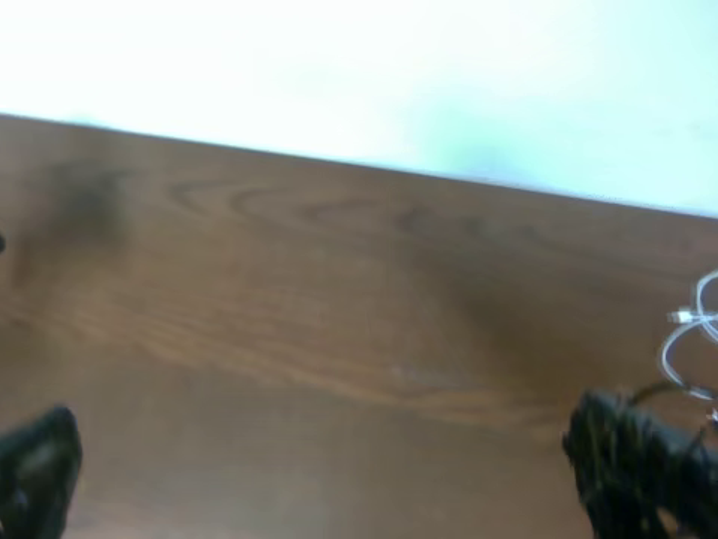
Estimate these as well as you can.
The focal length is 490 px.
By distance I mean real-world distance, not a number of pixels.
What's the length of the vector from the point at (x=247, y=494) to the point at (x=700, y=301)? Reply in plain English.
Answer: ~591 millimeters
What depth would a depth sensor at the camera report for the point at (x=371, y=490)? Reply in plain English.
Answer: Approximately 505 millimeters.
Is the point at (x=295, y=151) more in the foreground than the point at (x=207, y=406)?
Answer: no
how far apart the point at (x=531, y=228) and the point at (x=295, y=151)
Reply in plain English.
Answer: About 358 millimeters.
